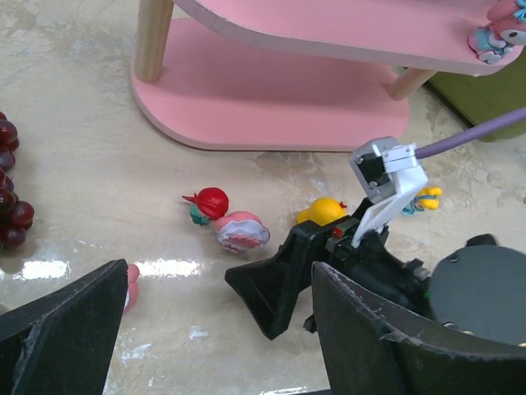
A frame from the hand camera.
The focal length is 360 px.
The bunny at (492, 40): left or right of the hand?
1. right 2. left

1.

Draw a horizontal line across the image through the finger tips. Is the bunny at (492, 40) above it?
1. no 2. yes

2.

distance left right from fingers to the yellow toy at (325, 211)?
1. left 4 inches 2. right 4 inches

2.

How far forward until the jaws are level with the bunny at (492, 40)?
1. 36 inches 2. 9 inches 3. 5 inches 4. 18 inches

2.

